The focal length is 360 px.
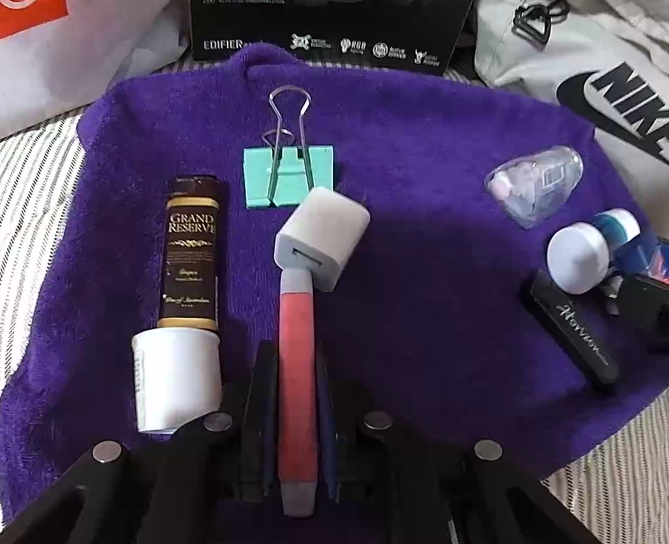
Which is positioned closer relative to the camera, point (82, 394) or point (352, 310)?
point (82, 394)

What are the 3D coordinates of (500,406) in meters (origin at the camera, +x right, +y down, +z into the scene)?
(0.072, 0.057, 0.134)

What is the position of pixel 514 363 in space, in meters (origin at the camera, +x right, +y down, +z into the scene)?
(0.083, 0.042, 0.145)

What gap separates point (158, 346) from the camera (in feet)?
0.31

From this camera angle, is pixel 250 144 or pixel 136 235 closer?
pixel 136 235

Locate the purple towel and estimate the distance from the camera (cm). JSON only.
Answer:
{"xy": [417, 134], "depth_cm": 20.1}

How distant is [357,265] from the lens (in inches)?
6.03

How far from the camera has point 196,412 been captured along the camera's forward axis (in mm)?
90

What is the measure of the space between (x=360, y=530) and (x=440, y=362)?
7.2 cm

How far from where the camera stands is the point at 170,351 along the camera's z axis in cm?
9.5

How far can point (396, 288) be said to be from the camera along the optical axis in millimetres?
151

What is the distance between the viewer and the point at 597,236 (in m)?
0.15

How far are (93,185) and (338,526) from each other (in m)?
0.15

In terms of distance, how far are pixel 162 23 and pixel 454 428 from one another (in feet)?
0.93

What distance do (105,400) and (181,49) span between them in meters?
0.24

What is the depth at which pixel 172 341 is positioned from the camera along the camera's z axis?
0.10 m

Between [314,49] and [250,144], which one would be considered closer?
[250,144]

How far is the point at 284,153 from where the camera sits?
0.492 feet
